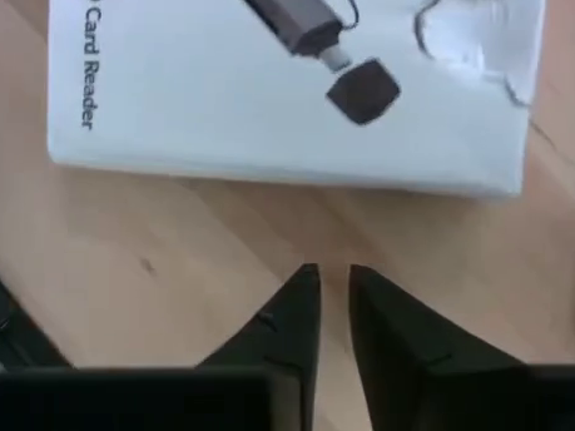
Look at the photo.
**For this image, determine the depth of the box at (278, 94). No need to be exact. Use a full sentence.**
The image puts the box at (278, 94) at a depth of 81 mm.

**For this image, determine the depth of the spot at pixel (130, 312). No need to be exact. Use a full sentence.**
The image puts the spot at pixel (130, 312) at a depth of 115 mm.

**For this image, determine the depth of the spot at pixel (183, 50). No need to be exact. Use a full sentence.**
The image puts the spot at pixel (183, 50) at a depth of 84 mm.

